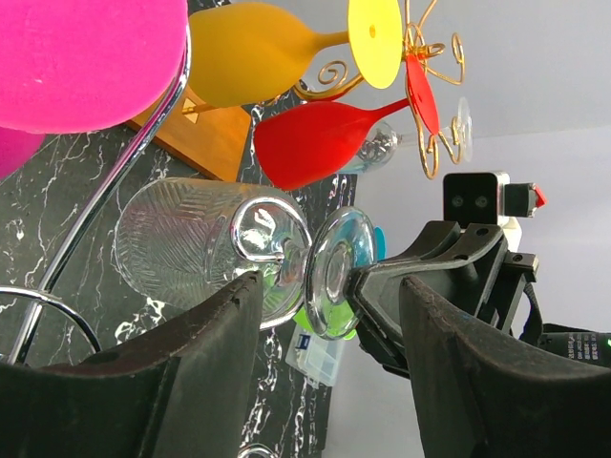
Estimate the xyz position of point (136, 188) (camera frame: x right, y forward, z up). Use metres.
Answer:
(-0.198, 0.503, 0.048)

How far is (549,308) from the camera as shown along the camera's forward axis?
28.63 inches

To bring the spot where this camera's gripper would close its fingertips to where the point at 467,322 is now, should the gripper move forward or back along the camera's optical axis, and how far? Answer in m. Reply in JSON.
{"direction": "back", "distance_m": 0.054}

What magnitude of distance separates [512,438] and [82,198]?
0.475 metres

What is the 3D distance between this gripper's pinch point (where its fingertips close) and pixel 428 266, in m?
0.076

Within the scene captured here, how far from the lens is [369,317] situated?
18.8 centimetres

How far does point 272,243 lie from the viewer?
0.173 metres

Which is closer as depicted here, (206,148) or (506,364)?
(506,364)

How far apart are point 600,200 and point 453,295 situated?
0.692 m

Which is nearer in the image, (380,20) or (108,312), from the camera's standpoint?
(380,20)

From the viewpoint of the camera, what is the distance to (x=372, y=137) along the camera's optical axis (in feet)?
1.539

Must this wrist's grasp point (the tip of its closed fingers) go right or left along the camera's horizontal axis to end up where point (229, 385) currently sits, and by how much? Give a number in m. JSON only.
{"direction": "left", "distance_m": 0.028}

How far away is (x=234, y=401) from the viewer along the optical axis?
11.1cm

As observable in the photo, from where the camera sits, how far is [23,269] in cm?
40.0

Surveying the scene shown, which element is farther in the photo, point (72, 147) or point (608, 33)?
point (608, 33)

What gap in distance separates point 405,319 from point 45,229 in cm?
40.2

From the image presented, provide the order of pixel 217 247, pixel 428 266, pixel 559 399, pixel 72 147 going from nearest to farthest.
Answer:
pixel 559 399, pixel 217 247, pixel 428 266, pixel 72 147

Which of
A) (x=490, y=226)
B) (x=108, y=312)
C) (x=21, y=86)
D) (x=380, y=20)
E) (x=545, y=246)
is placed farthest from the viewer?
(x=545, y=246)

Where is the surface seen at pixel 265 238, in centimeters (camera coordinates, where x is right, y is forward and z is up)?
(-1.6, 17.2, -0.4)

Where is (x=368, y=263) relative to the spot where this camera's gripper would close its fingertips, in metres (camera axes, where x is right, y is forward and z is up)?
(0.022, 0.046, 0.003)

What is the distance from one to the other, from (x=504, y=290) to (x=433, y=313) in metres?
0.164

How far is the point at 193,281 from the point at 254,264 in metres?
0.028

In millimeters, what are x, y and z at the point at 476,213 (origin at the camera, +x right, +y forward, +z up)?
(120, 281, 11)

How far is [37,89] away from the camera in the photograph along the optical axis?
9.1 cm

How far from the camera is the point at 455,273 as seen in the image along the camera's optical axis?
223 mm

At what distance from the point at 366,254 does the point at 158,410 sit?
0.141 meters

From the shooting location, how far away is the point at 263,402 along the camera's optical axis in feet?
2.272
